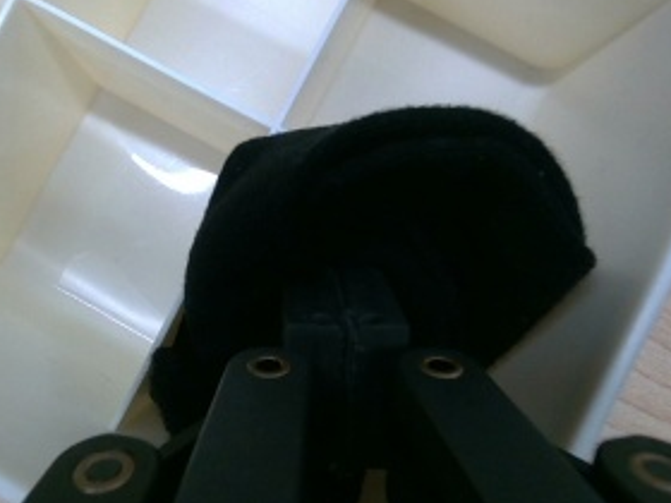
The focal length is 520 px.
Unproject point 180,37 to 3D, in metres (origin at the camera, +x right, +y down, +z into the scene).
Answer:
(-0.044, -0.061, 0.142)

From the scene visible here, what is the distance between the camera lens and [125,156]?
0.459ft

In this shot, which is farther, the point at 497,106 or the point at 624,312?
the point at 497,106

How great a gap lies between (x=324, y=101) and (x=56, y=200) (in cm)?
8.0

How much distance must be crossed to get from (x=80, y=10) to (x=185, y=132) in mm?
40

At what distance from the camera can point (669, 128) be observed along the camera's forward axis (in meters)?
0.090

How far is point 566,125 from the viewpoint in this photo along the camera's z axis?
14.0 cm

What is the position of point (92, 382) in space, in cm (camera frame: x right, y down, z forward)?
(-5.3, 2.8, 10.8)

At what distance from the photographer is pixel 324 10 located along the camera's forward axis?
0.481 feet

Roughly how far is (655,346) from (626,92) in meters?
0.076

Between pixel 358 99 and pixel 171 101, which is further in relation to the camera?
pixel 358 99

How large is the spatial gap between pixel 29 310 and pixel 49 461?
7.3 centimetres

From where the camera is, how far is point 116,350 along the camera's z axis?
13.5cm

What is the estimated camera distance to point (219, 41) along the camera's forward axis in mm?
143

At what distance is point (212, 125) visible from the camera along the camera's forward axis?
118mm

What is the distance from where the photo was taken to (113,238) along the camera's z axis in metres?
0.139

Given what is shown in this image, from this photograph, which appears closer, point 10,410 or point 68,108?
point 10,410

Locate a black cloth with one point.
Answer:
(394, 221)
